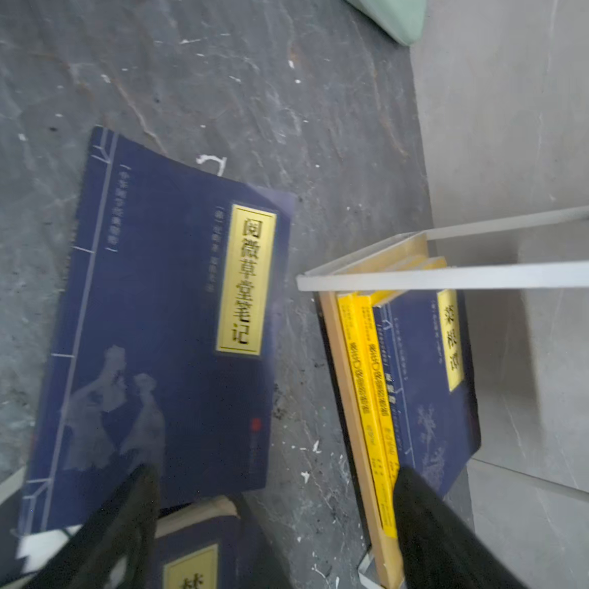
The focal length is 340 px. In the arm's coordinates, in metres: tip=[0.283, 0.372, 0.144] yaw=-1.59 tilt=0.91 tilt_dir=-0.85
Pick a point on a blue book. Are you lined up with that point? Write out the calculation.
Blue book: pixel (157, 389)
Spot straight below the gripper: (119, 406)
Error right in the picture ≈ 0.021 m
Error up in the picture ≈ 0.005 m
Picture right, in the arm's axes = (cos(yaw), sin(yaw)) = (cos(-1.59), sin(-1.59)) = (-0.019, -1.000)
Picture up, in the arm's axes = (-sin(yaw), cos(yaw)) = (1.000, -0.019)
Move = error right × picture right + error up × picture up = 0.021 × (-0.019, -1.000) + 0.005 × (1.000, -0.019) = (0.005, -0.021) m
Target = tip + move = (0.283, 0.372) + (0.005, -0.021) = (0.288, 0.351) m
Distance to move = √(0.005² + (-0.021)²) = 0.022 m
Lined up (within 0.02 m)? 0.022 ≥ 0.02, so no
